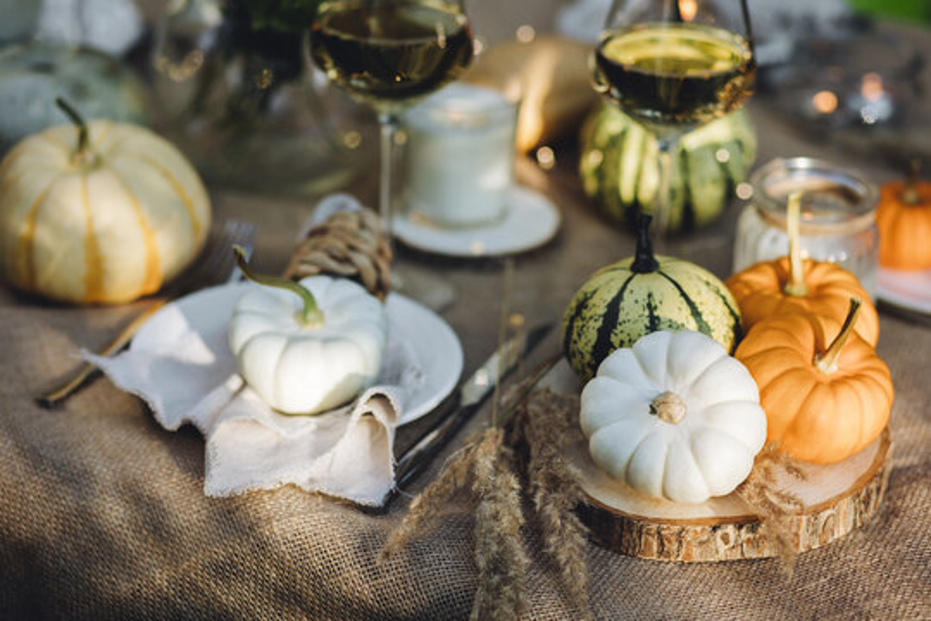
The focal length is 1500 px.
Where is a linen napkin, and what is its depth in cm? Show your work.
Location: (250, 425)
Opposite edges: (81, 352), (392, 463)
Apparent size = sqrt((392 - 81)**2 + (463 - 352)**2) = 330 px
Physical size ~ 16.2 cm
Depth = focal length * physical size / apparent size = 1500 * 16.2 / 330 = 73.6 cm
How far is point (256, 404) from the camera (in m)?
0.740
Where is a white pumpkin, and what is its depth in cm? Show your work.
Location: (674, 418)
Opposite edges: (585, 387), (761, 447)
Apparent size = sqrt((761 - 585)**2 + (447 - 387)**2) = 186 px
Physical size ~ 8.5 cm
Depth = focal length * physical size / apparent size = 1500 * 8.5 / 186 = 68.5 cm
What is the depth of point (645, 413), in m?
0.683
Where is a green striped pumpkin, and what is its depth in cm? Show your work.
Location: (645, 306)
Opposite edges: (562, 325), (726, 288)
Apparent size = sqrt((726 - 562)**2 + (325 - 288)**2) = 168 px
Physical size ~ 8.3 cm
Depth = focal length * physical size / apparent size = 1500 * 8.3 / 168 = 74.1 cm
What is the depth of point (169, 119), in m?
1.023
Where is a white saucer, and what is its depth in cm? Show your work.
Location: (400, 325)
Opposite edges: (156, 314), (462, 359)
Apparent size = sqrt((462 - 156)**2 + (359 - 314)**2) = 309 px
Physical size ~ 16.6 cm
Depth = focal length * physical size / apparent size = 1500 * 16.6 / 309 = 80.6 cm
